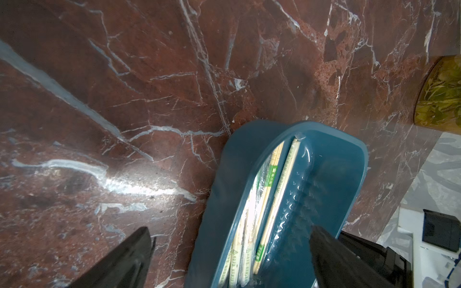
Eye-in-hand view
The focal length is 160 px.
The along-axis distance from the fingertips to the shallow teal plastic storage box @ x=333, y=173 works out to 10.6 cm.
From the hand's current position, the shallow teal plastic storage box is to the right.
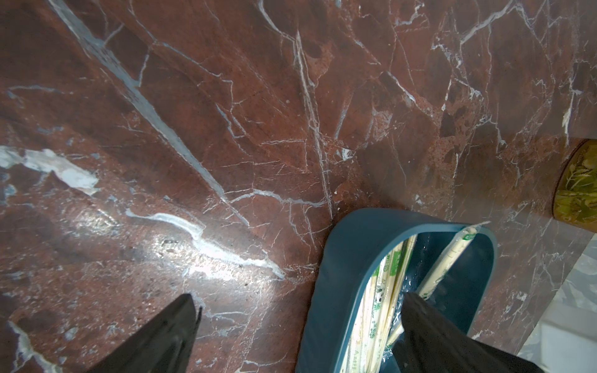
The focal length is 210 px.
The along-axis distance from the fingertips to the shallow teal plastic storage box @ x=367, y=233 works out to 6.1 cm.
From the hand's current position, the shallow teal plastic storage box is to the right.
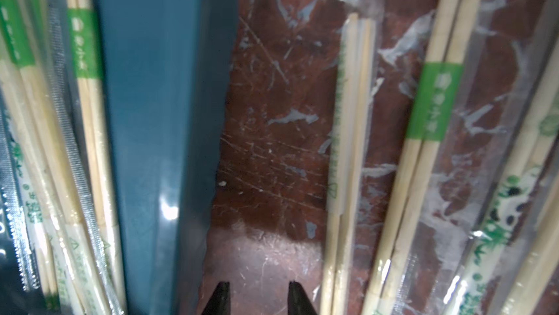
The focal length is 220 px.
From the hand's current position, the thin white stick @ x=466, y=303 is to the right.
